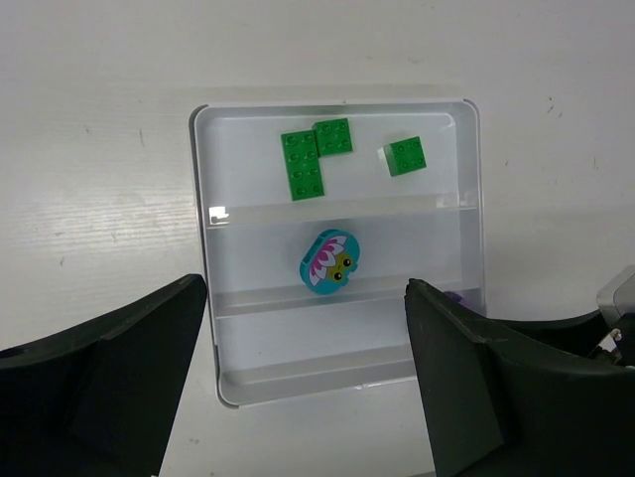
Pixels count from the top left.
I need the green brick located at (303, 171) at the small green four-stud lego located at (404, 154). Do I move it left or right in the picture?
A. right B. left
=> A
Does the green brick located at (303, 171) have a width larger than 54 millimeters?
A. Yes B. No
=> B
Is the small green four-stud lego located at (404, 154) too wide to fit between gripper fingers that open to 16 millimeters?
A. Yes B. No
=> A
